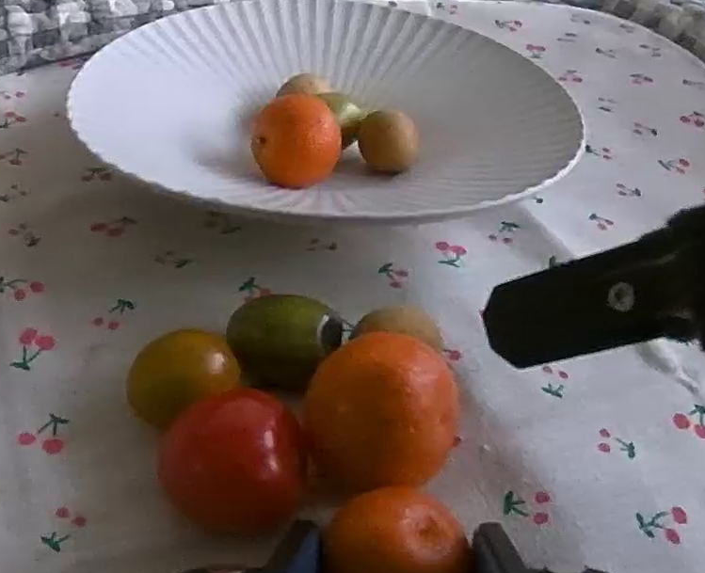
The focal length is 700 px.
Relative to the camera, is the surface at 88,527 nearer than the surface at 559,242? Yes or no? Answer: yes
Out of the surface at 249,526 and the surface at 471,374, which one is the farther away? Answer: the surface at 471,374
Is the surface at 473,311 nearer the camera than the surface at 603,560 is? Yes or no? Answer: no
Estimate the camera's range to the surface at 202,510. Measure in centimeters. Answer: 16 cm
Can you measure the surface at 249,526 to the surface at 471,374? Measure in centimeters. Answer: 9 cm
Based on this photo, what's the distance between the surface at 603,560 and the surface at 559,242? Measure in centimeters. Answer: 14 cm
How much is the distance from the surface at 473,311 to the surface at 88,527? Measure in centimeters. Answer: 14 cm
